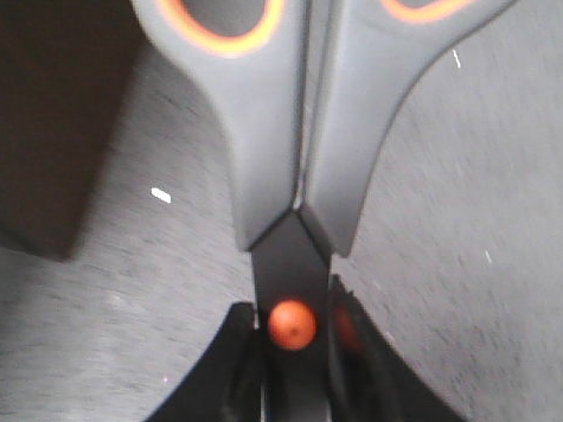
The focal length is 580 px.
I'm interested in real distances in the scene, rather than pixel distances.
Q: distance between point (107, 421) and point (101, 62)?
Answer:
20.5 cm
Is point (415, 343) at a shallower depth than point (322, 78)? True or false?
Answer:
false
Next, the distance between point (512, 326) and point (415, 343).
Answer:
6.5 cm
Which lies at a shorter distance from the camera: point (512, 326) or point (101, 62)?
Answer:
point (101, 62)
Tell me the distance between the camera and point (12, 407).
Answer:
34.5 cm
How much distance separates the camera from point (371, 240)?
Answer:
38.7 cm
